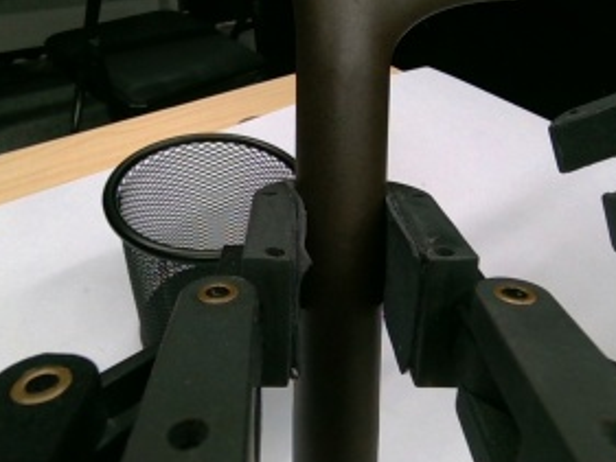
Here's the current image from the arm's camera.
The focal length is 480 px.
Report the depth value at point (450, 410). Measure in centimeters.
Roughly 25 cm.
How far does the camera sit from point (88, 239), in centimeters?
Roughly 31 cm.
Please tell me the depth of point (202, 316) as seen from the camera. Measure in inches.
Roughly 3 in.
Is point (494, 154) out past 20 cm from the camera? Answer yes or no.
Yes.
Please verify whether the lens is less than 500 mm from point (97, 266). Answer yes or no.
Yes.
